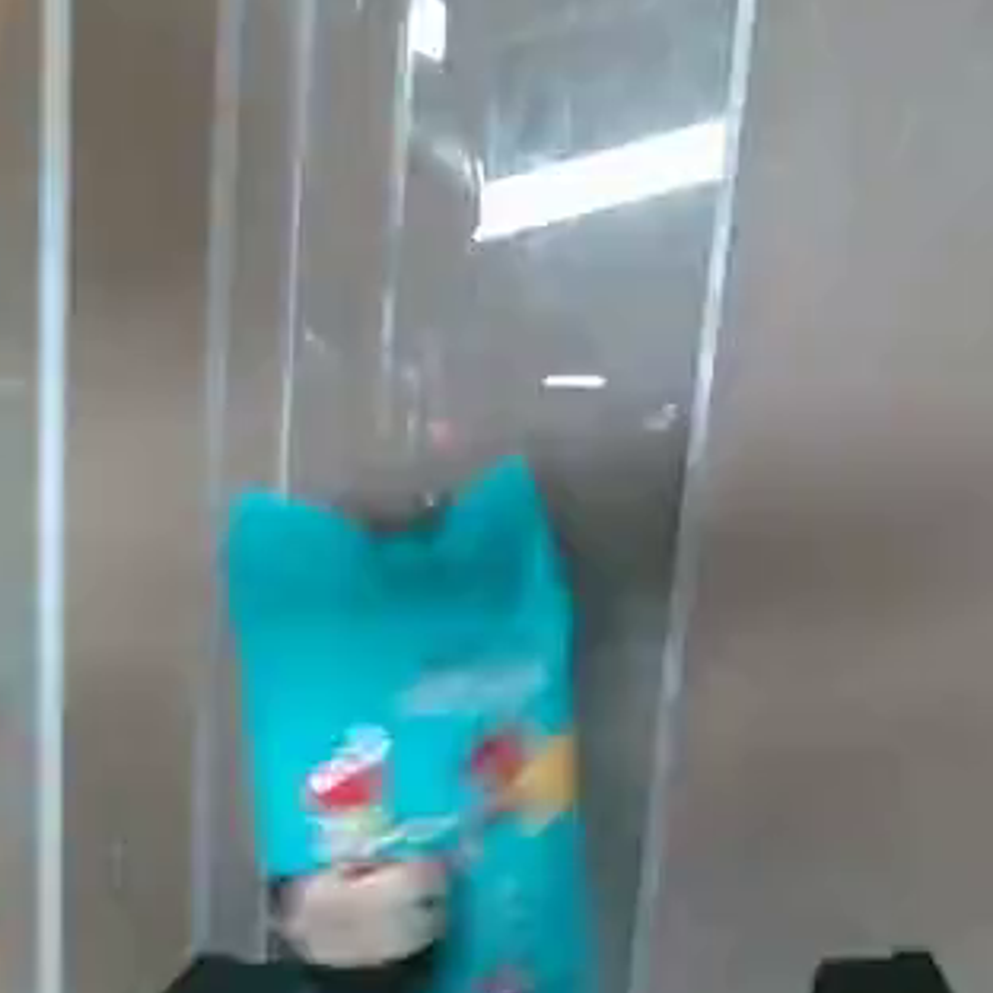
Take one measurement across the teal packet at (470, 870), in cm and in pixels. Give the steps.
Real size ≈ 4.7 cm
Edges: (267, 887), (584, 862)
Apparent size = sqrt((584 - 267)^2 + (887 - 862)^2) = 318 px
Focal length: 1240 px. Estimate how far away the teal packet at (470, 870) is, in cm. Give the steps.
Depth = focal length * real size / apparent size = 1240 * 4.7 / 318 = 18.3 cm
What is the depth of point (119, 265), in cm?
21.0
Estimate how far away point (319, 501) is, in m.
0.22
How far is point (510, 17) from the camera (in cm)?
19.9
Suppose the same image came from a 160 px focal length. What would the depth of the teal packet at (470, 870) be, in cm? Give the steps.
Depth = focal length * real size / apparent size = 160 * 4.7 / 318 = 2.4 cm
